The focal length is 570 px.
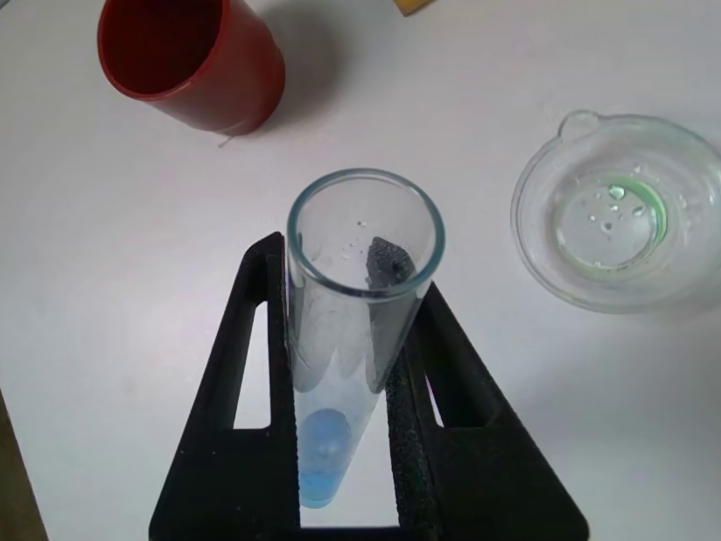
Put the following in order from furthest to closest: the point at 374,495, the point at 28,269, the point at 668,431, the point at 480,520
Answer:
the point at 28,269
the point at 374,495
the point at 668,431
the point at 480,520

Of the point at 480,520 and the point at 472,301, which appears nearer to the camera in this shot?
the point at 480,520

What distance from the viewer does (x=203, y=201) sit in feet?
1.218

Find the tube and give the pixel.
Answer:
[343, 347]

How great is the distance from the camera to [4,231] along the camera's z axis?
0.417 metres

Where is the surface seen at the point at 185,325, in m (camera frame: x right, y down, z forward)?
(-0.118, 0.037, 0.368)

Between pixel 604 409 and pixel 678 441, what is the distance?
34 millimetres

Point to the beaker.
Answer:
(531, 225)

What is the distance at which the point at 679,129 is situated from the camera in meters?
0.294

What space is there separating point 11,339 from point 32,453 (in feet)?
0.292

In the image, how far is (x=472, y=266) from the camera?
0.323m

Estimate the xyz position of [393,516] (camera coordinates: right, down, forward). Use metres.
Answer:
(0.017, 0.138, 0.322)

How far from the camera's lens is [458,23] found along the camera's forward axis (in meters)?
0.337

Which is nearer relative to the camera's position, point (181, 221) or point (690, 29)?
point (690, 29)

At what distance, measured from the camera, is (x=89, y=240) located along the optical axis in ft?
1.293

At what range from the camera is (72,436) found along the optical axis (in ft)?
1.266

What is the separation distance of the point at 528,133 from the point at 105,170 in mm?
288

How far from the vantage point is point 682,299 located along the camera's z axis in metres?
0.296

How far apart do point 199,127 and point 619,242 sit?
0.239m
